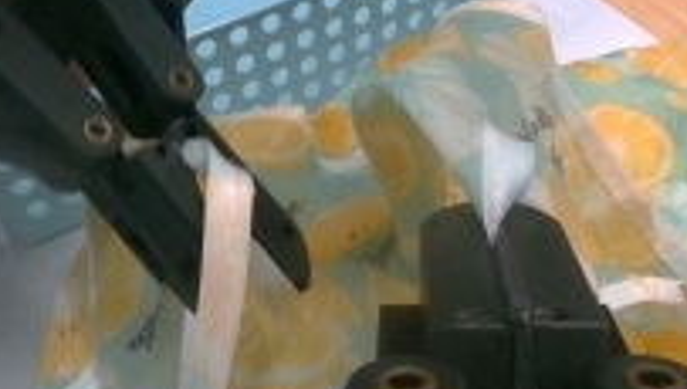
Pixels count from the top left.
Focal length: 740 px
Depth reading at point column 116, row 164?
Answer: Depth: 141 millimetres.
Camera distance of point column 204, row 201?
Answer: 140 millimetres from the camera.
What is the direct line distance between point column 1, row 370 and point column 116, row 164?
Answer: I'd say 205 millimetres.
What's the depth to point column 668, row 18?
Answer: That's 436 millimetres.
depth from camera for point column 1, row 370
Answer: Its depth is about 306 millimetres.
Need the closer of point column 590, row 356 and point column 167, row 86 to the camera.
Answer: point column 590, row 356
